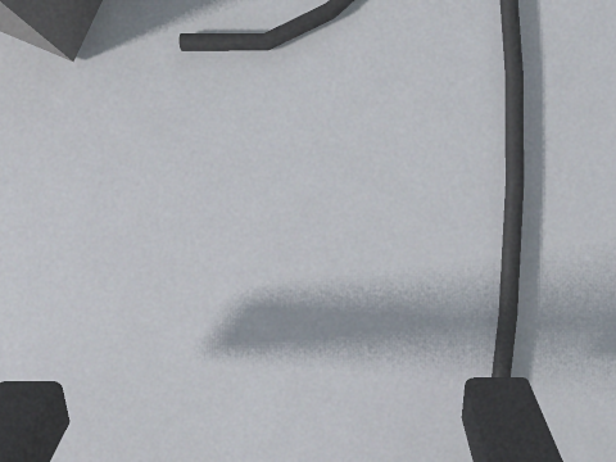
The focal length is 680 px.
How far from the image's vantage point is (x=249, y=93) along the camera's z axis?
125 mm

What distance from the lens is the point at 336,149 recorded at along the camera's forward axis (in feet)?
0.40

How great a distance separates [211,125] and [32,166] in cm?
3.4

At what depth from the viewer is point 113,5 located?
0.13m

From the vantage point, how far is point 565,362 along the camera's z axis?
0.12m

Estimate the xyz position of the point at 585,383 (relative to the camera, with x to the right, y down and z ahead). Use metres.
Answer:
(0.048, 0.027, 0.116)

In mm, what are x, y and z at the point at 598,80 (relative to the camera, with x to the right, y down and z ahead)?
(53, -27, 121)

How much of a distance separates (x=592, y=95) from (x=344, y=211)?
5.0cm

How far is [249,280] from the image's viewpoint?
4.80 inches

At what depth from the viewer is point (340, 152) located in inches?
4.84

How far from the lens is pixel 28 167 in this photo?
0.416 ft

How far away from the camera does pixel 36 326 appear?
0.406ft

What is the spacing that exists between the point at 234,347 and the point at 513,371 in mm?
49

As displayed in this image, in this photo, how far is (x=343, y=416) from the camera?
0.12 meters

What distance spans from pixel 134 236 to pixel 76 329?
0.064ft

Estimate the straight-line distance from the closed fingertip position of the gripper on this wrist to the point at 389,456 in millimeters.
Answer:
29

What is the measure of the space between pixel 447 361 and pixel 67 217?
0.241 feet

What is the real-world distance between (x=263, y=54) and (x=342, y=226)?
0.04 metres

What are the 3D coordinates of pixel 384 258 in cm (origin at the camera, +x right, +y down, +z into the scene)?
(1.4, 0.5, 12.1)
